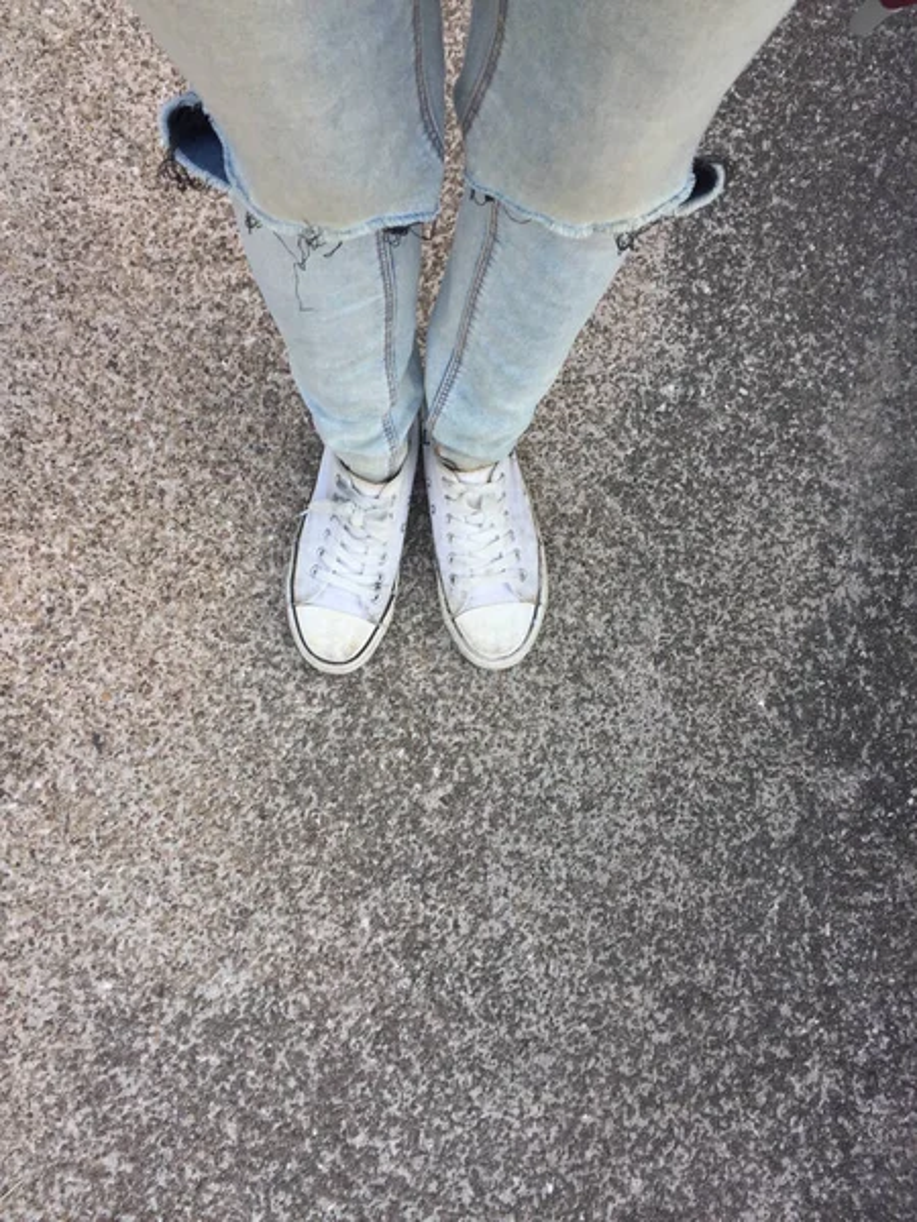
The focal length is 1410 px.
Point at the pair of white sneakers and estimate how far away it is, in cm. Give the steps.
Location: (373, 561)
Edge pixels: (290, 571), (543, 550)
Span in pixels = sqrt((543 - 290)^2 + (571 - 550)^2) = 254 px
True span: about 21.6 cm
Depth = focal length * true span / span in pixels = 1410 * 21.6 / 254 = 119.9 cm
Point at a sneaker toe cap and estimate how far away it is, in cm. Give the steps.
Location: (496, 628)
Edge pixels: (463, 636), (532, 620)
Span in pixels = sqrt((532 - 463)^2 + (636 - 620)^2) = 71 px
True span: about 6.1 cm
Depth = focal length * true span / span in pixels = 1410 * 6.1 / 71 = 121.1 cm
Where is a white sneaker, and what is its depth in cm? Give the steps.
Location: (347, 563)
Edge pixels: (325, 671), (414, 426)
Span in pixels = sqrt((414 - 325)^2 + (671 - 426)^2) = 261 px
True span: about 22.2 cm
Depth = focal length * true span / span in pixels = 1410 * 22.2 / 261 = 119.9 cm
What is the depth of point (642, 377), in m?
1.285
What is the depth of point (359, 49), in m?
0.772
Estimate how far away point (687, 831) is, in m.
1.199
